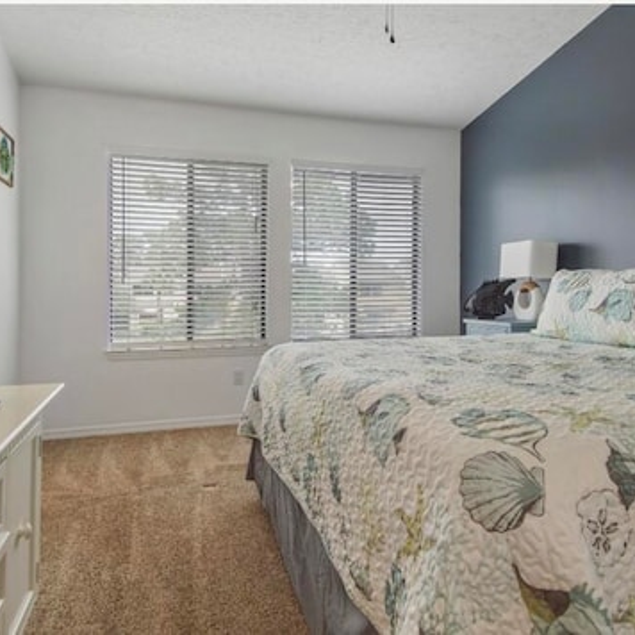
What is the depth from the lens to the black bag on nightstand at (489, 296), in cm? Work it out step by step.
Opposite edges: (465, 300), (512, 300)
True size across the view ≈ 32.6 cm
Size in pixels = 512 - 465 = 47 px
Focal length ≈ 520 px
Depth = focal length * true size / size in pixels = 520 * 32.6 / 47 = 360.7 cm
